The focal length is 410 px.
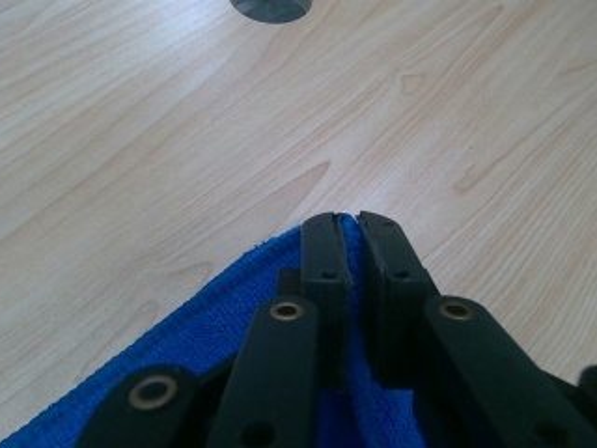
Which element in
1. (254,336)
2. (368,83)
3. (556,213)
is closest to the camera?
(254,336)

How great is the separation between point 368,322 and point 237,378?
3.9 cm

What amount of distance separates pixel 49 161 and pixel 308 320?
0.524ft

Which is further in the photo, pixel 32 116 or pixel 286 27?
pixel 286 27

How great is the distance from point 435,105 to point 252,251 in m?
0.130

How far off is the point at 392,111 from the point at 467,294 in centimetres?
10.0

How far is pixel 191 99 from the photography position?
199 millimetres

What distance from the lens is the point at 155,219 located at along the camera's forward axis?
171mm

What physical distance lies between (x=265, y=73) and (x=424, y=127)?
87 mm

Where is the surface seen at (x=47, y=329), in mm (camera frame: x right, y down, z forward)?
(-91, 38, 148)

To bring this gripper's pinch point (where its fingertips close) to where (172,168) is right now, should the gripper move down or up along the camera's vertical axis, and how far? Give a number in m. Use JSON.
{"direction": "up", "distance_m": 0.032}

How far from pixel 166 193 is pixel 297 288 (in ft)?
0.353

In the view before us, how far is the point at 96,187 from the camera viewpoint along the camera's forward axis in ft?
0.570

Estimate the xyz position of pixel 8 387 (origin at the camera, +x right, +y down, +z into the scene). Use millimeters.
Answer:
(-99, 56, 139)

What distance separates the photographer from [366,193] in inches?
7.36

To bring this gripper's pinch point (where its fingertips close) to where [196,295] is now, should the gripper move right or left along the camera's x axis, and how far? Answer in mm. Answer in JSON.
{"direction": "left", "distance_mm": 50}

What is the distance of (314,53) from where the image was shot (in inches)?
8.73

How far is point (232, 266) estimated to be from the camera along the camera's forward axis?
15.8 centimetres

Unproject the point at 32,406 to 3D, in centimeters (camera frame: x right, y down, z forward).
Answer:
(-9.0, 6.1, 13.7)

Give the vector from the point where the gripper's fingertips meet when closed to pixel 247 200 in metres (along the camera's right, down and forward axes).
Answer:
(-0.034, -0.018, 0.066)

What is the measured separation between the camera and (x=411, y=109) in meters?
0.212

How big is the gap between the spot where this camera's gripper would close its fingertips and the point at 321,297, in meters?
0.035

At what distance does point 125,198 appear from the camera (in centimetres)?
17.3

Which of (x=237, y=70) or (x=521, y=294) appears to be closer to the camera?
(x=521, y=294)

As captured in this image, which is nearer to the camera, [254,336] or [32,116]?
[254,336]

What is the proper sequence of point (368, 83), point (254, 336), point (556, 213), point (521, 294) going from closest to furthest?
point (254, 336)
point (521, 294)
point (556, 213)
point (368, 83)

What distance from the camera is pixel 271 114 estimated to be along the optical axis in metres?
0.200
